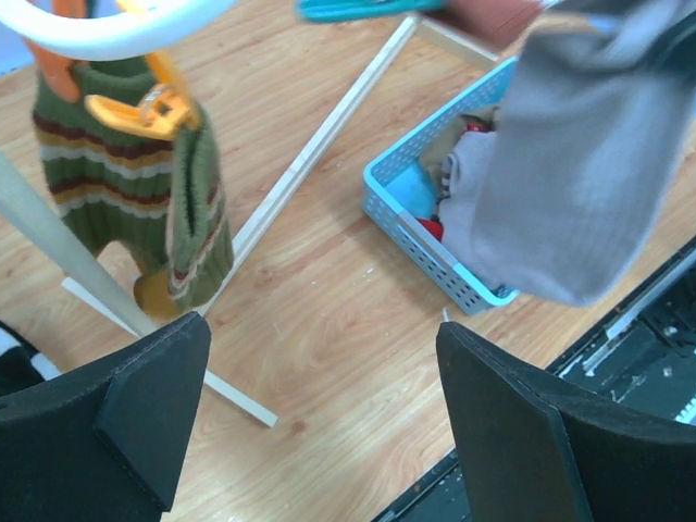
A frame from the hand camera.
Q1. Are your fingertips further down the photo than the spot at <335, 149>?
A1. yes

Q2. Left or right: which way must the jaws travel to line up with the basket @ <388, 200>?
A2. right

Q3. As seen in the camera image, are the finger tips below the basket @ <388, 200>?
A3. yes

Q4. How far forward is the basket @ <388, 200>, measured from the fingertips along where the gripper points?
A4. 30.0 centimetres

